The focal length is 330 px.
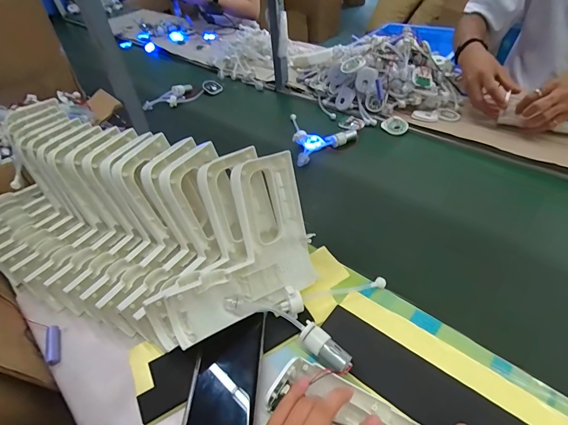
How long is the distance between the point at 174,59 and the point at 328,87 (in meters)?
0.722

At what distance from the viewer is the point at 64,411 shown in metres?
0.417

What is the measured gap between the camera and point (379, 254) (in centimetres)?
72.4

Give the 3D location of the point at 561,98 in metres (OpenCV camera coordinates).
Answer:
(0.535, -0.220, 0.636)

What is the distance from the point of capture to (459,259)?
703mm

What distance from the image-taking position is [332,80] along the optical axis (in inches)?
33.25

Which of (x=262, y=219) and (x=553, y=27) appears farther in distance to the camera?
(x=553, y=27)

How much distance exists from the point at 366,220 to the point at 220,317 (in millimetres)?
426

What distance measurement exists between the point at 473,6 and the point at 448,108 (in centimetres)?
33.4

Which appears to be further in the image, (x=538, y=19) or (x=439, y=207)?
(x=538, y=19)

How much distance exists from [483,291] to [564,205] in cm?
22.0

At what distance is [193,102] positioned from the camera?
0.956 metres

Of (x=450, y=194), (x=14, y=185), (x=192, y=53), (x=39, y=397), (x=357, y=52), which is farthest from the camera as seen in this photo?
(x=192, y=53)

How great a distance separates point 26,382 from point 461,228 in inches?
30.15

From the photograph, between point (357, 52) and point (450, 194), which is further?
point (357, 52)

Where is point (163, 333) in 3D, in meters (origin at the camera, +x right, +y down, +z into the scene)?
(-0.136, 0.136, 0.372)

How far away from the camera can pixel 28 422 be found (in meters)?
0.388

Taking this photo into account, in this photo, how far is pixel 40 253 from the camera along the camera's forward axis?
1.600ft

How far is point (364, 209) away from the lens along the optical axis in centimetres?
71.4

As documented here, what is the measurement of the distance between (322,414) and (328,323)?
127mm

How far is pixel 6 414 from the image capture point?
36.8 cm

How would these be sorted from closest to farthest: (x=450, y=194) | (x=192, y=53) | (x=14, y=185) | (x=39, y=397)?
(x=39, y=397) < (x=14, y=185) < (x=450, y=194) < (x=192, y=53)

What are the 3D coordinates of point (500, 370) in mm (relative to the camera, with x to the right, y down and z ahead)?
(238, 174, 362)
